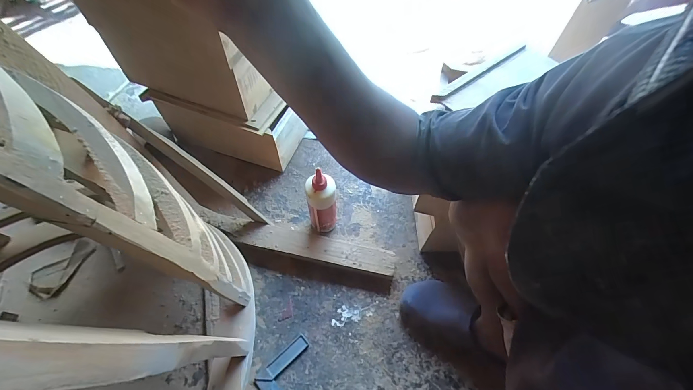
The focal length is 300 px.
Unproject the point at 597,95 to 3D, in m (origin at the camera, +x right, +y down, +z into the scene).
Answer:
(0.163, -0.064, 0.198)

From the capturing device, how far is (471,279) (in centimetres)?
39.3

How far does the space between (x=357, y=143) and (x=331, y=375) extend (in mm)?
531

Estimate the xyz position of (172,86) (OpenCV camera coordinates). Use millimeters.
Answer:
(-429, -269, 751)

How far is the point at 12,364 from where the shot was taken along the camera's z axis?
0.438 ft

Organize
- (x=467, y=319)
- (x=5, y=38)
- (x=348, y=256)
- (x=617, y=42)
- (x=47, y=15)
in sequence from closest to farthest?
(x=617, y=42)
(x=5, y=38)
(x=467, y=319)
(x=348, y=256)
(x=47, y=15)

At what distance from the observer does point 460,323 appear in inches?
23.54

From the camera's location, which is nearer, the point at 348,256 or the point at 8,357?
the point at 8,357

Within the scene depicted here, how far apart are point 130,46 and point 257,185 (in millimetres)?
416

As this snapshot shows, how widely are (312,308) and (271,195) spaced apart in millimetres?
318

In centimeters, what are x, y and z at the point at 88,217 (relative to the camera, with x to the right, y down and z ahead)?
(-16.5, 1.5, 19.5)

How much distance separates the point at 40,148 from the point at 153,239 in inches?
3.61

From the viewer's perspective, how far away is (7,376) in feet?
0.431

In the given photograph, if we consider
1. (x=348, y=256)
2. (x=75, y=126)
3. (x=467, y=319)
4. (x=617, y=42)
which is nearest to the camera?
(x=617, y=42)

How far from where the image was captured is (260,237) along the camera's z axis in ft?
2.374

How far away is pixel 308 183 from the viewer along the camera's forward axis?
63.5 centimetres

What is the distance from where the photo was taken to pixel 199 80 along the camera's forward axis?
717 millimetres

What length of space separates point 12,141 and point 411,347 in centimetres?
67.7

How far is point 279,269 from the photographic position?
738mm

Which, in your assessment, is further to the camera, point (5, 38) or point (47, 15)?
point (47, 15)

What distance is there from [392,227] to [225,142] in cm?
50.2

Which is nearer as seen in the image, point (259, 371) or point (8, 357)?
point (8, 357)

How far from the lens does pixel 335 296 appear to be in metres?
0.702
